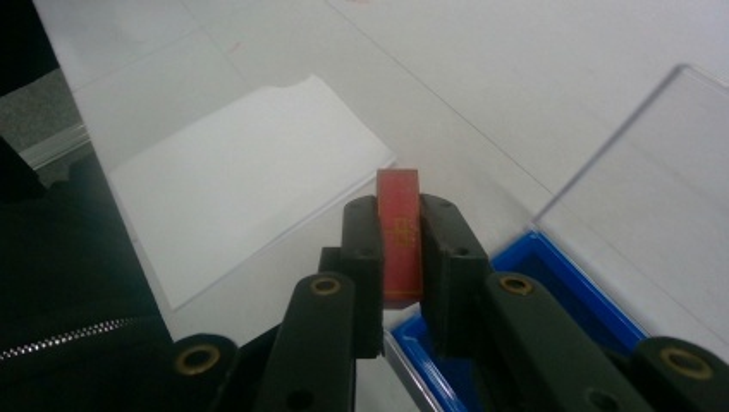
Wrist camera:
Tell which is farther away: the block at (399, 232) or the box wall at (594, 290).
Answer:
box wall
Tell which is farther away: the spot at (449, 105) or the spot at (143, 311).
Answer:
spot at (449, 105)
Tell which is farther away: the spot at (193, 31) or the spot at (678, 169).
Answer:
spot at (193, 31)
From this vantage point, how far off is the spot at (569, 45) in inches?
Answer:
9.8
